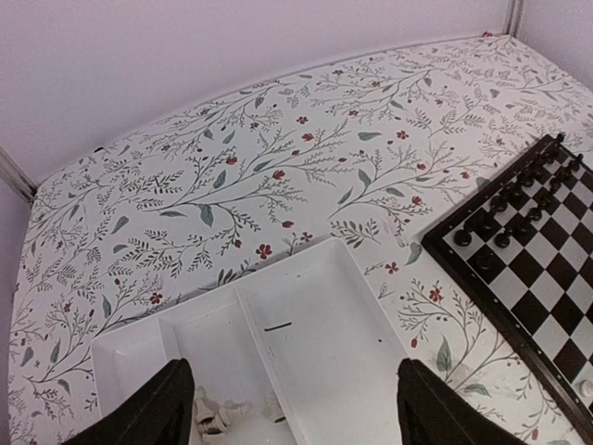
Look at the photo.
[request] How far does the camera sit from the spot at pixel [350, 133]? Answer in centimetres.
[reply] roughly 40.8 cm
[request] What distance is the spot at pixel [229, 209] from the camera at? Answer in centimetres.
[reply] roughly 36.2 cm
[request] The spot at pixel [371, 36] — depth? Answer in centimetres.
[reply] roughly 53.8 cm
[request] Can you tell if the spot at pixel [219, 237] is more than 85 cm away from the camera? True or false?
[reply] false
